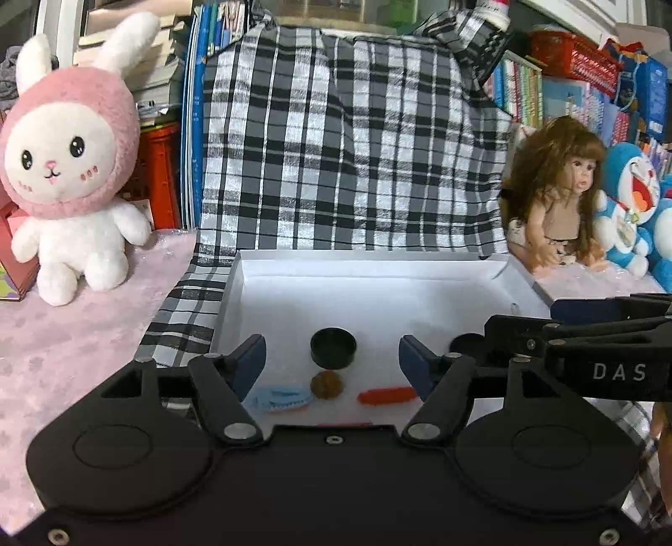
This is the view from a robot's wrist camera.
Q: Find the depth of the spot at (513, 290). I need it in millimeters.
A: It's 307 mm away.
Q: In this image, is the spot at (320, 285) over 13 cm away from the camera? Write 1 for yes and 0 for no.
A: 1
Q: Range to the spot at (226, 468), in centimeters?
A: Its depth is about 4.7 cm.
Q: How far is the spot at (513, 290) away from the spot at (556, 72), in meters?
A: They're about 0.478 m apart.
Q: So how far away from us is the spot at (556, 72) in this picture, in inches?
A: 16.0 in.
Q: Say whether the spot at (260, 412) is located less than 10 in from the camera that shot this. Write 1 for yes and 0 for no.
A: 1
